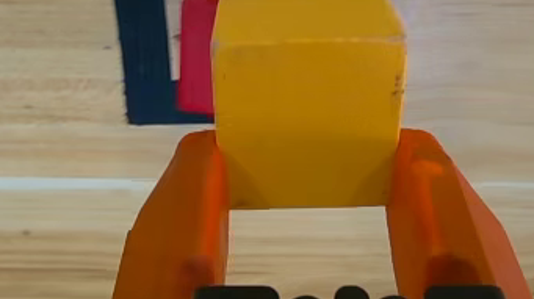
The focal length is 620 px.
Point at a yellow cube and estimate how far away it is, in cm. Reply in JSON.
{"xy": [307, 57], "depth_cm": 12.5}
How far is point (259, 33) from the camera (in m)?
0.127
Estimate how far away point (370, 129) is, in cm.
13.3
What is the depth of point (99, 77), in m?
0.248
